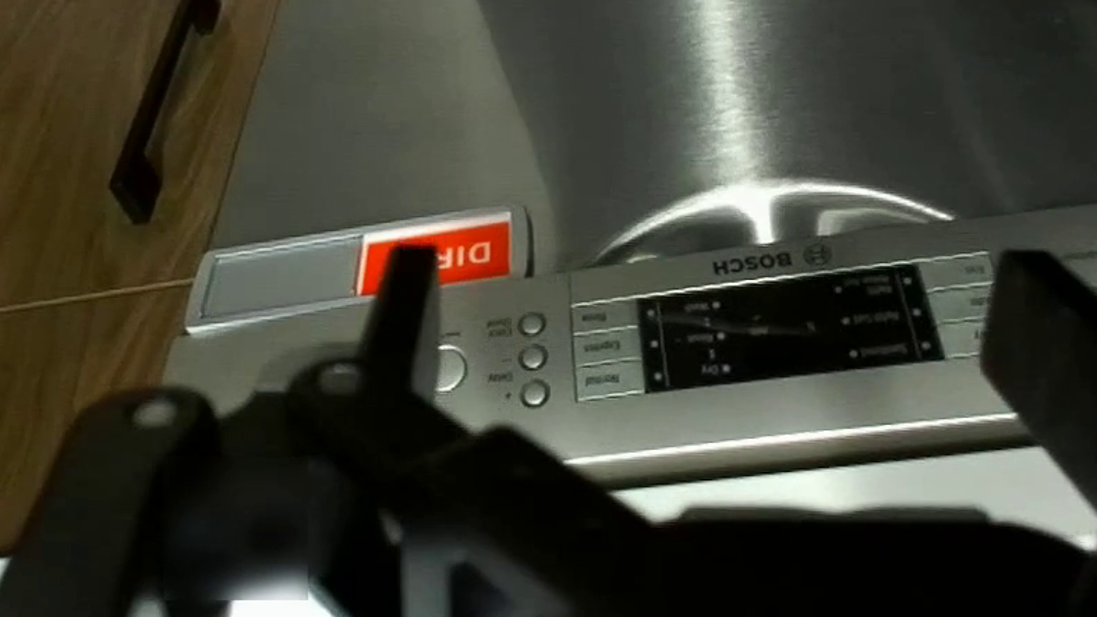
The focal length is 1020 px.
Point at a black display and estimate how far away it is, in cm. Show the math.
Pixel: (837, 322)
Edge pixels: (642, 345), (927, 311)
Size in the image = sqrt((927 - 642)^2 + (345 - 311)^2) = 287 px
True size: about 11.8 cm
Distance from the camera = focal length * true size / size in the image = 1020 * 11.8 / 287 = 41.9 cm
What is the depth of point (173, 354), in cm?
50.1
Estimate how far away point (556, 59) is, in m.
0.605
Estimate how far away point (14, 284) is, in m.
0.602
